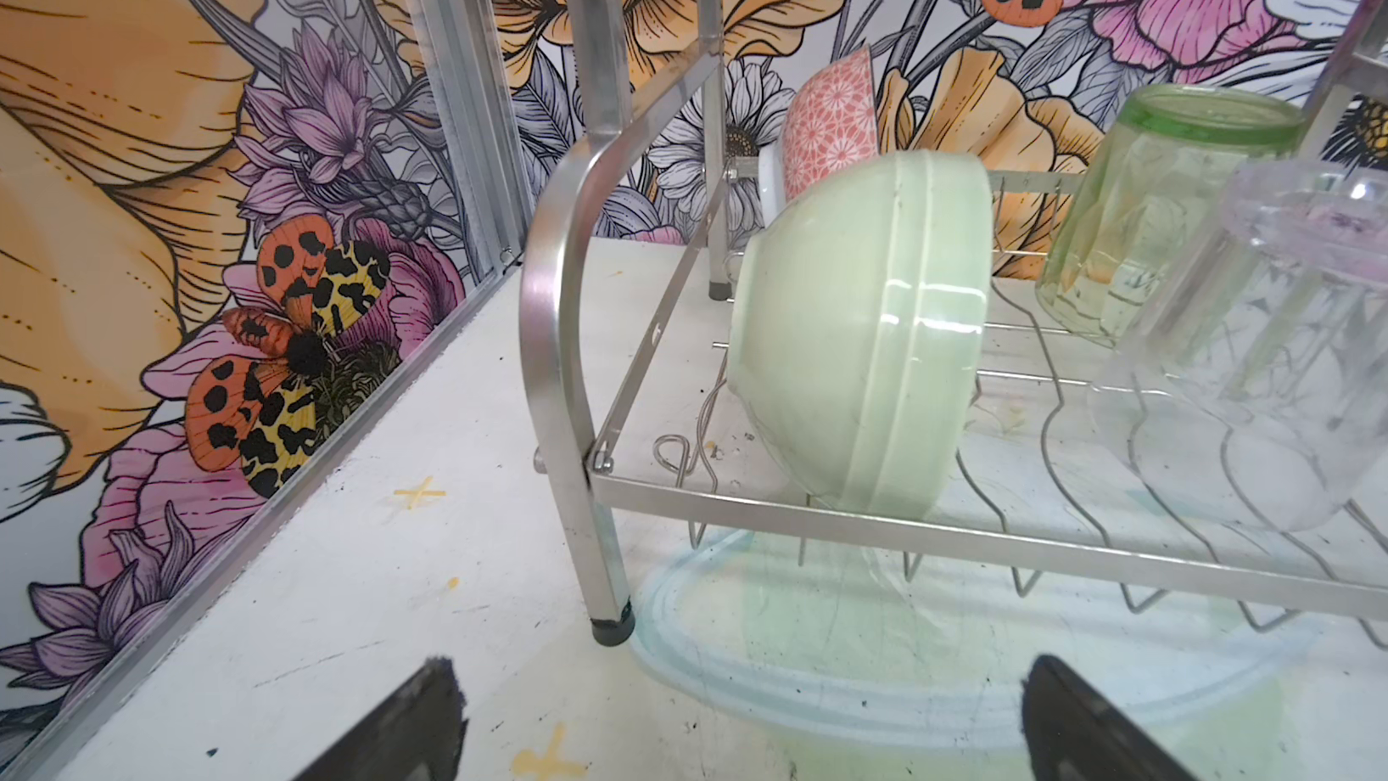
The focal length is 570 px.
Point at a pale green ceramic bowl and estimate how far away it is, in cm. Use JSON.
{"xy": [864, 283], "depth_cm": 14.4}
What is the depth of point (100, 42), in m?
0.23
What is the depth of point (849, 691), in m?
0.20
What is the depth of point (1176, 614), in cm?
22.5
